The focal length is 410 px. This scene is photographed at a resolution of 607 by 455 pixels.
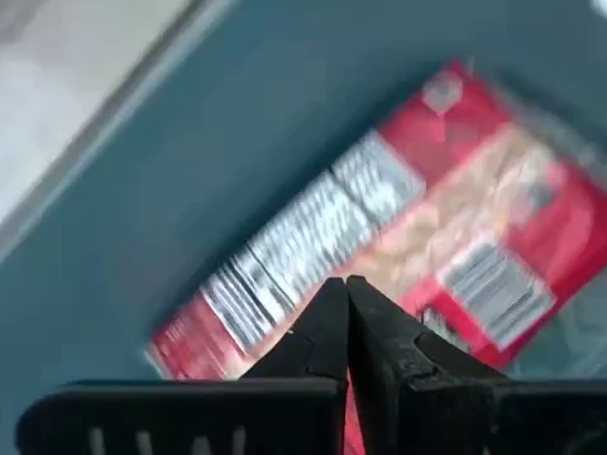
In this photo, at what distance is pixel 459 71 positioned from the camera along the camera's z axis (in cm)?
19.0

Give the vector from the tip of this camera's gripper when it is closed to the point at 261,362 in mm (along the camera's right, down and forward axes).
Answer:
(-18, 1, -45)

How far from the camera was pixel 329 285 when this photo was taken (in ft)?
0.331

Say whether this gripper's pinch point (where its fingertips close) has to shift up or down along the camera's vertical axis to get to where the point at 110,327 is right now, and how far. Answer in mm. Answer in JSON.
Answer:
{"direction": "down", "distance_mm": 25}

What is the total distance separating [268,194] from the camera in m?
0.199

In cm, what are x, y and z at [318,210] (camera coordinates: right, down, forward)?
(0.7, -0.8, 19.8)

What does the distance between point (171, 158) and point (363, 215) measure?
8.8 centimetres

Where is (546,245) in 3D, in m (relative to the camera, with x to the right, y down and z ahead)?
(0.101, 0.008, 0.167)

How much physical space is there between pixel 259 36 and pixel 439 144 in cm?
9.5

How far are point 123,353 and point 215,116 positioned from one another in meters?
0.125

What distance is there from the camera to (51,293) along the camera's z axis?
6.05 inches

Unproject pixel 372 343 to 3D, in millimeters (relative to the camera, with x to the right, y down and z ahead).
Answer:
(12, 21, 73)

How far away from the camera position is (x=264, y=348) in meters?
0.192

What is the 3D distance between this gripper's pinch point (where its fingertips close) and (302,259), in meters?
0.087

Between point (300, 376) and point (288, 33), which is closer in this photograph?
point (300, 376)

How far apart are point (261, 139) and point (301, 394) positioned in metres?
0.148

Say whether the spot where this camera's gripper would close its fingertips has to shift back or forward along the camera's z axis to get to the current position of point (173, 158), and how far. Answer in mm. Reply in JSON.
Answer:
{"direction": "forward", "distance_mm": 43}

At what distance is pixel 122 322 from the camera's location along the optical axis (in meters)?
0.188

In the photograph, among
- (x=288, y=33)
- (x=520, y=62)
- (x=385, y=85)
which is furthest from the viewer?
(x=385, y=85)

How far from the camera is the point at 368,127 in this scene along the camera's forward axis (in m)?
0.203

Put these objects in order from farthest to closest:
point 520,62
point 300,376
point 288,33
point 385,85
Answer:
point 385,85 > point 520,62 > point 288,33 > point 300,376

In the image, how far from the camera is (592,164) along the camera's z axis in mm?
167

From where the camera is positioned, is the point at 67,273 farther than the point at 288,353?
Yes

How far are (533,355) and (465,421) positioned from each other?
16.4cm

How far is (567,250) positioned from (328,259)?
10.0 cm

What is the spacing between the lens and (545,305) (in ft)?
0.539

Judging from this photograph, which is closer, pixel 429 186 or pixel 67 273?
pixel 67 273
